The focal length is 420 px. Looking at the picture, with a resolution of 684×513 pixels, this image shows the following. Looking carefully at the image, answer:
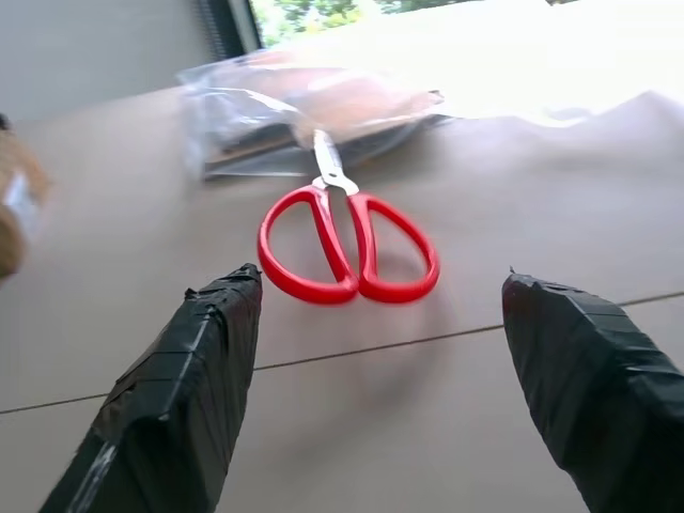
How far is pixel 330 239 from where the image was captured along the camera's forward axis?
0.204 m

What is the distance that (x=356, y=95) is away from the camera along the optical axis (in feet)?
1.094

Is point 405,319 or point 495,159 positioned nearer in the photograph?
point 405,319

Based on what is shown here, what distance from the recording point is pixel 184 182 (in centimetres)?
32.9

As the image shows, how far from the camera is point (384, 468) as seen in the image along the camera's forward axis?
0.147 m

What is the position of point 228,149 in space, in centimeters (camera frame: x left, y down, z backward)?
(8.3, -8.2, -32.1)

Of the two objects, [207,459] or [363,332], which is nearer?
[207,459]

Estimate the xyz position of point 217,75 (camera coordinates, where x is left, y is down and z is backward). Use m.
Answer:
(0.125, -0.189, -0.439)

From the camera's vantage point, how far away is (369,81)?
344 mm

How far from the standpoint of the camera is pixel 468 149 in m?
0.285

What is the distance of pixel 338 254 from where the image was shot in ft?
0.649

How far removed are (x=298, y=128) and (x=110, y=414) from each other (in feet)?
0.913

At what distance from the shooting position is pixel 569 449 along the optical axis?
0.233ft

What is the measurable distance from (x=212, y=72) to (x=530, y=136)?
335mm

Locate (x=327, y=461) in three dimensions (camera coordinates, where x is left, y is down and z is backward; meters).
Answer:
(0.003, 0.075, -0.153)

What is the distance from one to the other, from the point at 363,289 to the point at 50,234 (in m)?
0.263

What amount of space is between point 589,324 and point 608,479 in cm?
2.3

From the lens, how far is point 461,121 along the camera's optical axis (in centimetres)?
31.2

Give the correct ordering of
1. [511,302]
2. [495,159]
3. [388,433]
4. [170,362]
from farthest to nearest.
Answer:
1. [495,159]
2. [388,433]
3. [511,302]
4. [170,362]

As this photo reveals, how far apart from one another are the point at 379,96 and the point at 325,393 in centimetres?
23.8

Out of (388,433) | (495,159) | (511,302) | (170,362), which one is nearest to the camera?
(170,362)

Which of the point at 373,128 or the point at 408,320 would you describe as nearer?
the point at 408,320

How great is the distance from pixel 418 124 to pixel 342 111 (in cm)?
5.8
